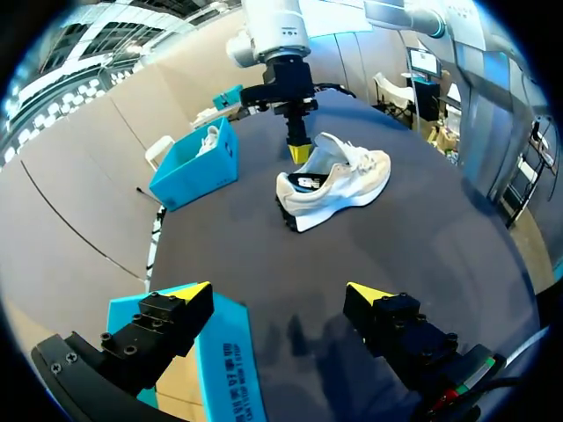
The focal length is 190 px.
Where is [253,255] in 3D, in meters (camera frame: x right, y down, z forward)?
(-0.056, 0.086, 0.395)

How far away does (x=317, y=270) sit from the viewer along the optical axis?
330 millimetres

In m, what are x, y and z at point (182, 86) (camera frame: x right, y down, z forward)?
(-1.359, -1.807, 1.874)

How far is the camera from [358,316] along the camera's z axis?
8.3cm

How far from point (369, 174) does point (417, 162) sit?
208 millimetres

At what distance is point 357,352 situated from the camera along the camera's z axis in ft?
0.702

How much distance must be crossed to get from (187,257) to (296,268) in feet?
1.001

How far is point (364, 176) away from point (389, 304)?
1.115 feet

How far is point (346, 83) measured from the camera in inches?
71.18

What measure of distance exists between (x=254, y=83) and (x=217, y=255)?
2367 millimetres

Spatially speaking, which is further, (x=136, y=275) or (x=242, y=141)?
(x=136, y=275)

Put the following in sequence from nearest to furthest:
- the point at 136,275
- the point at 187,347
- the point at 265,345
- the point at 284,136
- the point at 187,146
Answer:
the point at 187,347 < the point at 265,345 < the point at 284,136 < the point at 187,146 < the point at 136,275

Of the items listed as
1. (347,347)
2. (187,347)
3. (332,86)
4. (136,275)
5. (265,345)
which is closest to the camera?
(187,347)

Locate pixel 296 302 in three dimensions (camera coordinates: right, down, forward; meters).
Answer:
(0.029, 0.154, 0.303)

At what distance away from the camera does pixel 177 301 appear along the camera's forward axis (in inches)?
2.50

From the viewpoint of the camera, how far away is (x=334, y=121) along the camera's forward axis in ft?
2.147

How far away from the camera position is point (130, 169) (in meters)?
1.653

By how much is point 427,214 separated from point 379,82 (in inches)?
78.80

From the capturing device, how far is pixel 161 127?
6.661ft

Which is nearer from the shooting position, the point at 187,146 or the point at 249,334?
the point at 249,334

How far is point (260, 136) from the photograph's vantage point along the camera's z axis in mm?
760

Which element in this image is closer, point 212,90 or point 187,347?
point 187,347

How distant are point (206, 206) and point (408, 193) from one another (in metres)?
0.576
